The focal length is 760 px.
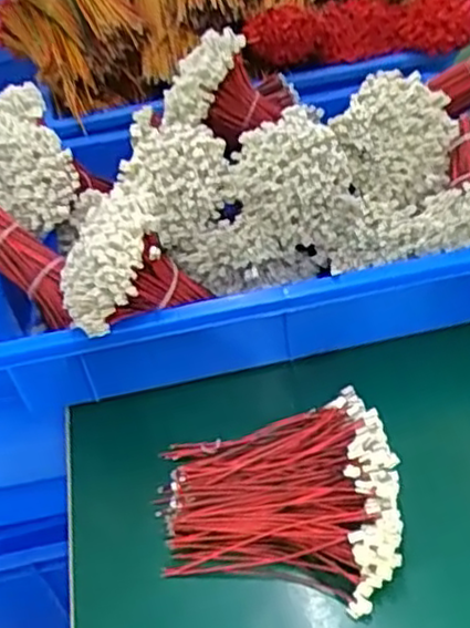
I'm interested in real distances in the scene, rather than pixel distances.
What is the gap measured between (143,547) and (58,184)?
27.7cm

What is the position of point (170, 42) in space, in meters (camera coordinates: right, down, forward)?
(-0.062, -0.265, 0.776)

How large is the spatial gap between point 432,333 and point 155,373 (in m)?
0.223

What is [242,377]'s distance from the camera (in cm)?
58.7

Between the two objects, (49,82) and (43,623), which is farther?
(43,623)

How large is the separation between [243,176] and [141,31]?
287 mm

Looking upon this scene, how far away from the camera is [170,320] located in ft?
1.707

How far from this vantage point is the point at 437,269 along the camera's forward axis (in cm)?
54.3

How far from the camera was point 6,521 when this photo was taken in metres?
0.877

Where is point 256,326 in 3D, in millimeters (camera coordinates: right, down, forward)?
(15, 9, 547)

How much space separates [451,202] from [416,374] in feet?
0.439

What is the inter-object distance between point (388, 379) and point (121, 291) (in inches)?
8.67

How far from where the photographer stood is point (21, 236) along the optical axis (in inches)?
22.50

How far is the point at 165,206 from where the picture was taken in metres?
0.583

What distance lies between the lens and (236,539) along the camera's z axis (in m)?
0.459

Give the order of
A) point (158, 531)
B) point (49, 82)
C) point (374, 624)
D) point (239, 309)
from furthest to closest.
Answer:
point (49, 82) → point (239, 309) → point (158, 531) → point (374, 624)

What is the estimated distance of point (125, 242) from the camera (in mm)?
493

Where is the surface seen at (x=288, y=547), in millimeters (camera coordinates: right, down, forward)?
(32, 141, 450)

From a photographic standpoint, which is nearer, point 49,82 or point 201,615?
point 201,615

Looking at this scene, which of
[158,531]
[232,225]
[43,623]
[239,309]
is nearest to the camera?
[158,531]

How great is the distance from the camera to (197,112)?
0.610 meters

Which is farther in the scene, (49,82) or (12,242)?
(49,82)

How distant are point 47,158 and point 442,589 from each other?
408 millimetres
